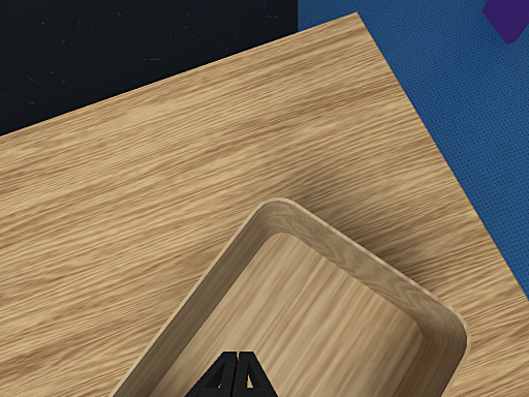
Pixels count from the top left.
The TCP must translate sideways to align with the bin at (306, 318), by 4.2 centimeters right.
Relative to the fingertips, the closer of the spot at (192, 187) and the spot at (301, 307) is the spot at (301, 307).
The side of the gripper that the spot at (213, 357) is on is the left.
